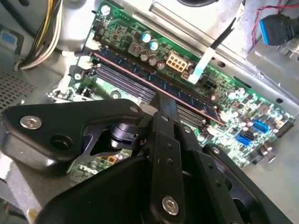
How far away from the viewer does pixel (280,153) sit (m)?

Around 0.239 m.

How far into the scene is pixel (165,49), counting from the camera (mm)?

About 200 mm from the camera.

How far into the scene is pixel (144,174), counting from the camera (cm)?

Pixel (144,174) sits about 8.1 cm away.

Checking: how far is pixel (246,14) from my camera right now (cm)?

Around 19.6 cm.

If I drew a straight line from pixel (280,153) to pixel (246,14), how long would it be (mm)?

That's roughly 161 mm.

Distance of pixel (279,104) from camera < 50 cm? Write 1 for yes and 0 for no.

1

